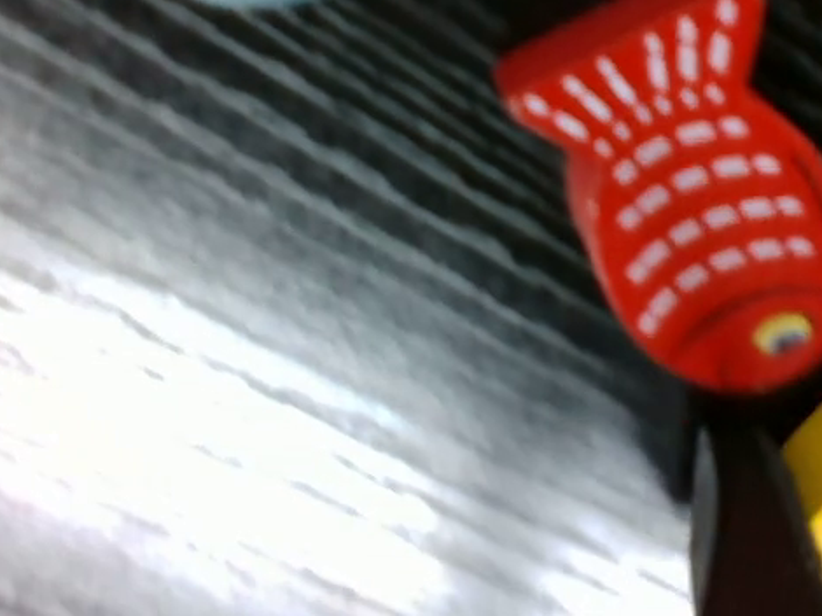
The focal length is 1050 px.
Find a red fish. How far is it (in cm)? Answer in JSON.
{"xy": [710, 214], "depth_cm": 9.4}
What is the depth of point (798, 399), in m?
0.115
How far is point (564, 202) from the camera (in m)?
0.103
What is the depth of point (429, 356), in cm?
10.9
